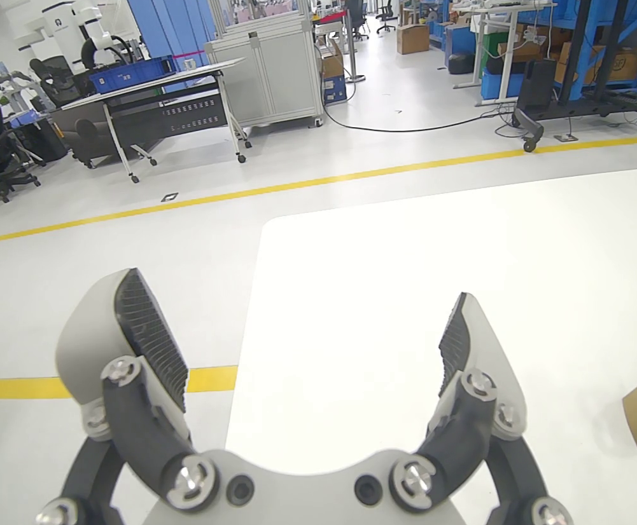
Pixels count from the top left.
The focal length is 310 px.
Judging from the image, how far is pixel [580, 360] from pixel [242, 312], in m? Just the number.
1.21
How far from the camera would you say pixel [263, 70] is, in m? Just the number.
2.75
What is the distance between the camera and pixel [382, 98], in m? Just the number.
3.35
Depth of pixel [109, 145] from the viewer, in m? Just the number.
3.24
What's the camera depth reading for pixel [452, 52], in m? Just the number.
3.95
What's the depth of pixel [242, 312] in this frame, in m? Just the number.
1.33
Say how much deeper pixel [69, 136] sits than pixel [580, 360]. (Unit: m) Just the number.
2.88
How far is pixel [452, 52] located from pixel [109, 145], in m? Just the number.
4.29
